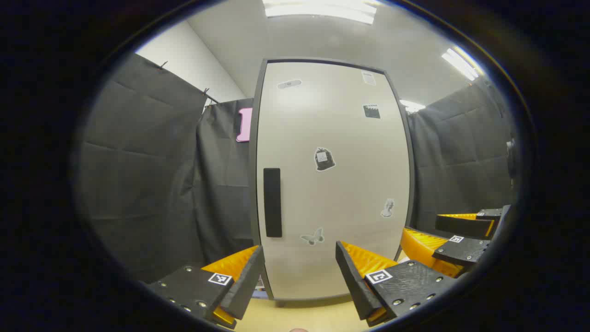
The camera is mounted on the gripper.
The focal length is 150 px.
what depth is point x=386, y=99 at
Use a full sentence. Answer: As far as I can tell, point x=386, y=99 is 295 mm from the camera.
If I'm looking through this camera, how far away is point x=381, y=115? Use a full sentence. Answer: The camera sees point x=381, y=115 at a depth of 290 mm.
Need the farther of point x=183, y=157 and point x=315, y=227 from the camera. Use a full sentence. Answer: Of point x=183, y=157 and point x=315, y=227, the one with the larger depth is point x=183, y=157.
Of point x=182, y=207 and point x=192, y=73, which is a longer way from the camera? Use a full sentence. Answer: Looking at point x=182, y=207 and point x=192, y=73, the one further back is point x=192, y=73.
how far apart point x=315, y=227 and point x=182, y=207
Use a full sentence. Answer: Taking depth into account, point x=315, y=227 and point x=182, y=207 are 897 mm apart.
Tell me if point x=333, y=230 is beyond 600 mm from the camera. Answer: no
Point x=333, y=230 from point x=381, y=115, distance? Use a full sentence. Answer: The direct distance between point x=333, y=230 and point x=381, y=115 works out to 316 mm.
